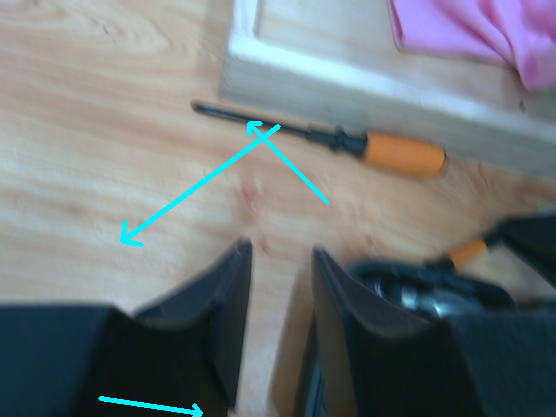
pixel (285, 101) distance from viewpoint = 22.8 centimetres
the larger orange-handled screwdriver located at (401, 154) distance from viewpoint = 24.0 centimetres
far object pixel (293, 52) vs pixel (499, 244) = Pixel (499, 244)
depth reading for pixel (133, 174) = 20.9 centimetres
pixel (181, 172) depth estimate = 21.8 centimetres
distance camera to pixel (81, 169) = 20.1 centimetres
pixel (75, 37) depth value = 21.7 centimetres
